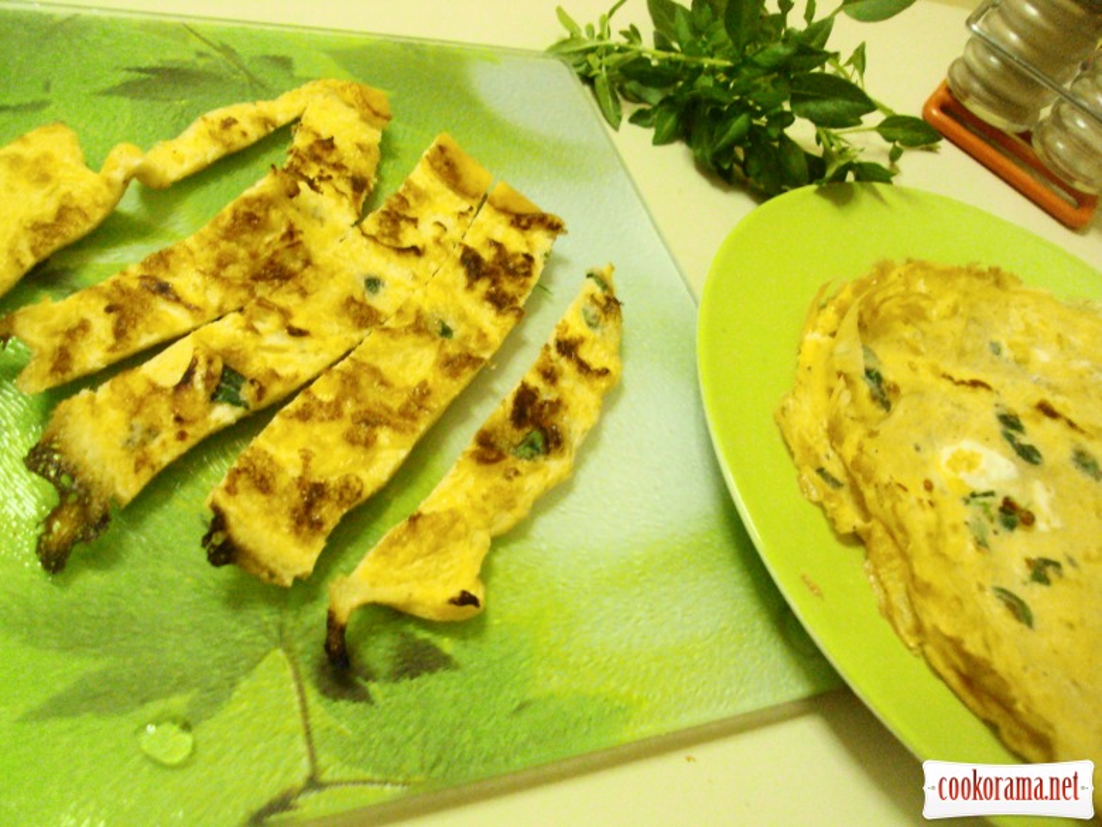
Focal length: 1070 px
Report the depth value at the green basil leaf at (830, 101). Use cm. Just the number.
42.0

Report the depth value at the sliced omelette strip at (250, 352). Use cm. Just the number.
31.8

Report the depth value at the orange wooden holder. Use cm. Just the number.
52.1

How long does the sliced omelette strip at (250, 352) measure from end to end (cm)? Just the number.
17.1

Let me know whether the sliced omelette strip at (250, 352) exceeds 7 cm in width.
no

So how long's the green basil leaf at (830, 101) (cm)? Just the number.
3.2

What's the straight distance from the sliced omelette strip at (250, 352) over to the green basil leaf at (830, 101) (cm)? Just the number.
24.7

